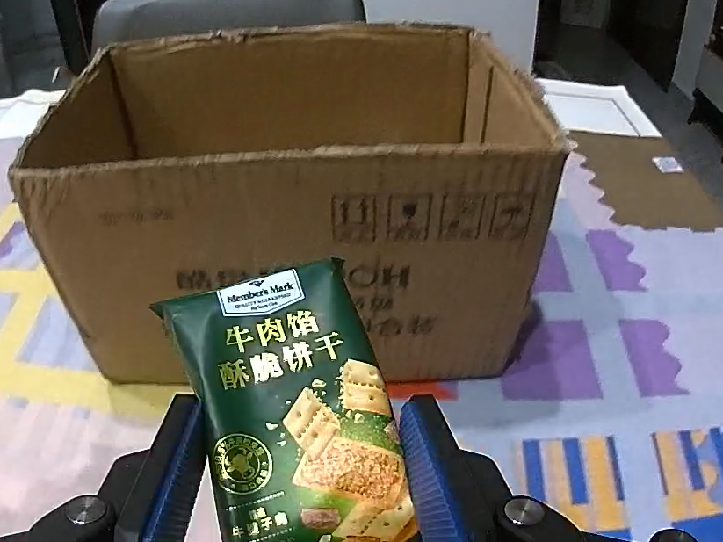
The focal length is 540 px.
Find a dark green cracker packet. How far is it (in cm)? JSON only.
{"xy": [317, 519], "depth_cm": 10.1}
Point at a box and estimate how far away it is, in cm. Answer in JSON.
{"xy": [400, 150], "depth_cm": 19.0}
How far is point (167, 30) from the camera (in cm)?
65.9
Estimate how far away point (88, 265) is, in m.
0.234
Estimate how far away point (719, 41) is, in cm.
166.7
